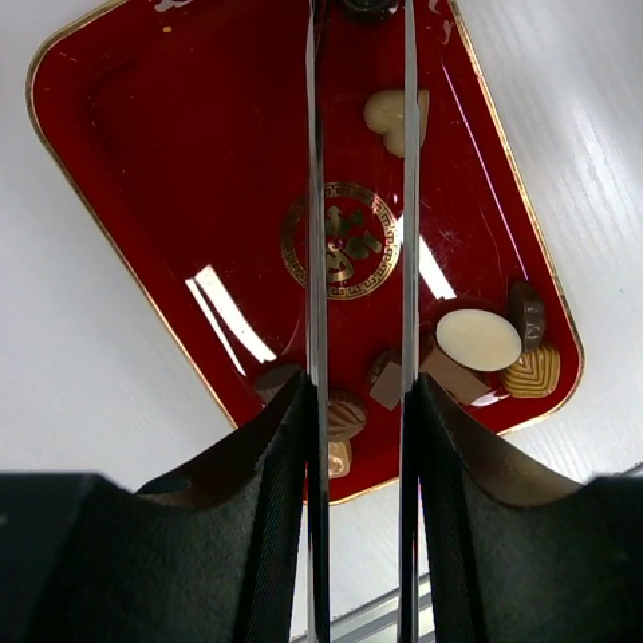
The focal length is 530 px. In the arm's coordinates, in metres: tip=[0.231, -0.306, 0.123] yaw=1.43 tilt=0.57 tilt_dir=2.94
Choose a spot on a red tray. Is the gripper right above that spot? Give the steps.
Red tray: at (168, 103)
Going straight down, the gripper lands at: (355, 293)
Gap right in the picture ≈ -0.078 m
Gap up in the picture ≈ 0.084 m
Picture right, in the arm's axes = (cos(yaw), sin(yaw)) = (cos(1.43), sin(1.43)) = (0.140, 0.990)
Picture up, in the arm's axes = (-sin(yaw), cos(yaw)) = (-0.990, 0.140)
Move = gap right · picture right + gap up · picture up = -0.078 · (0.140, 0.990) + 0.084 · (-0.990, 0.140) = (-0.094, -0.065) m
Target = tip + move = (0.231, -0.306) + (-0.094, -0.065) = (0.137, -0.371) m
Distance to move = √((-0.094)² + (-0.065)²) = 0.114 m
Lined up (within 0.02 m)? 0.114 ≥ 0.02, so no
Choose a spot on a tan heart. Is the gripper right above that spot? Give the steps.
Tan heart: at (386, 106)
Going straight down, the gripper lands at: (355, 293)
Gap right in the picture ≈ 0.014 m
Gap up in the picture ≈ 0.083 m
Picture right, in the arm's axes = (cos(yaw), sin(yaw)) = (cos(1.43), sin(1.43)) = (0.140, 0.990)
Picture up, in the arm's axes = (-sin(yaw), cos(yaw)) = (-0.990, 0.140)
Move = gap right · picture right + gap up · picture up = 0.014 · (0.140, 0.990) + 0.083 · (-0.990, 0.140) = (-0.080, 0.025) m
Target = tip + move = (0.231, -0.306) + (-0.080, 0.025) = (0.151, -0.281) m
Distance to move = √((-0.080)² + 0.025²) = 0.084 m
Lined up (within 0.02 m)? 0.084 ≥ 0.02, so no
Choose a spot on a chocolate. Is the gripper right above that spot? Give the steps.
Chocolate: at (525, 308)
Going straight down, the gripper lands at: (355, 293)
Gap right in the picture ≈ 0.077 m
Gap up in the picture ≈ -0.003 m
Picture right, in the arm's axes = (cos(yaw), sin(yaw)) = (cos(1.43), sin(1.43)) = (0.140, 0.990)
Picture up, in the arm's axes = (-sin(yaw), cos(yaw)) = (-0.990, 0.140)
Move = gap right · picture right + gap up · picture up = 0.077 · (0.140, 0.990) + (-0.003) · (-0.990, 0.140) = (0.014, 0.076) m
Target = tip + move = (0.231, -0.306) + (0.014, 0.076) = (0.245, -0.230) m
Distance to move = √(0.014² + 0.076²) = 0.077 m
Lined up (within 0.02 m)? 0.077 ≥ 0.02, so no
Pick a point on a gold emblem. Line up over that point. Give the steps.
Gold emblem: at (362, 251)
Going straight down, the gripper lands at: (355, 293)
Gap right in the picture ≈ 0.004 m
Gap up in the picture ≈ 0.021 m
Picture right, in the arm's axes = (cos(yaw), sin(yaw)) = (cos(1.43), sin(1.43)) = (0.140, 0.990)
Picture up, in the arm's axes = (-sin(yaw), cos(yaw)) = (-0.990, 0.140)
Move = gap right · picture right + gap up · picture up = 0.004 · (0.140, 0.990) + 0.021 · (-0.990, 0.140) = (-0.020, 0.007) m
Target = tip + move = (0.231, -0.306) + (-0.020, 0.007) = (0.211, -0.299) m
Distance to move = √((-0.020)² + 0.007²) = 0.021 m
Lined up before moving (within 0.02 m)? 0.021 ≥ 0.02, so no
